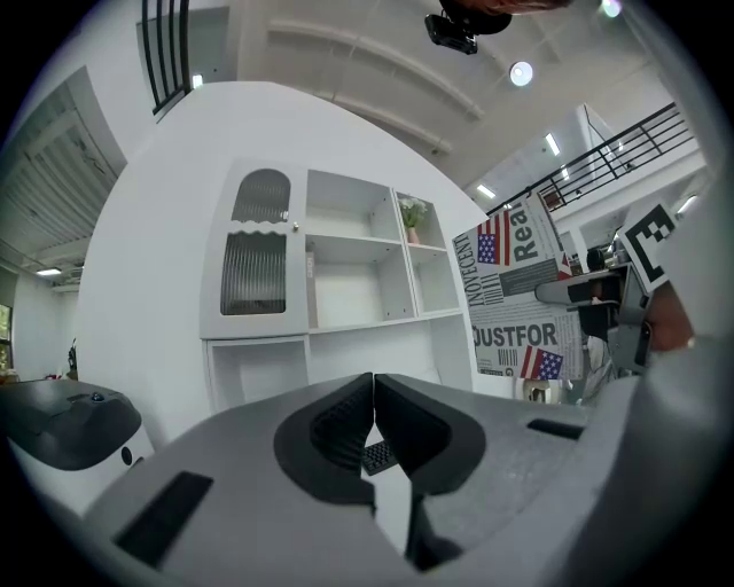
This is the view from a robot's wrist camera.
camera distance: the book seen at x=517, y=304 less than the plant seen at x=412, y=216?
yes
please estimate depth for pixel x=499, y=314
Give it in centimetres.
around 23.0 cm
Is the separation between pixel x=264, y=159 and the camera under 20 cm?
no
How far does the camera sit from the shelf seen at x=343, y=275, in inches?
around 31.8 in
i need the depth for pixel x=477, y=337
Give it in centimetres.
around 26.5 cm
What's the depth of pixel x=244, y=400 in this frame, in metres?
around 0.513 m
